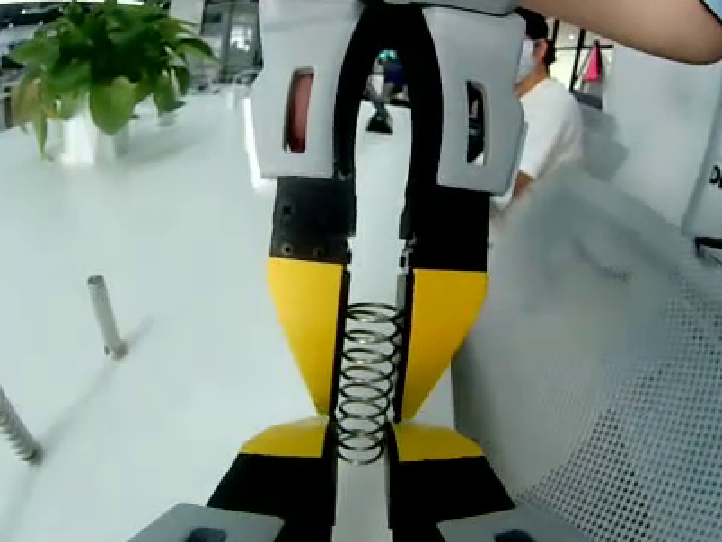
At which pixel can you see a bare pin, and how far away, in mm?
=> (106, 314), 194 millimetres
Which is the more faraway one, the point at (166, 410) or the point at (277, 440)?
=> The farther one is the point at (166, 410).
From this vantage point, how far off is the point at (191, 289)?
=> Close to 287 millimetres.
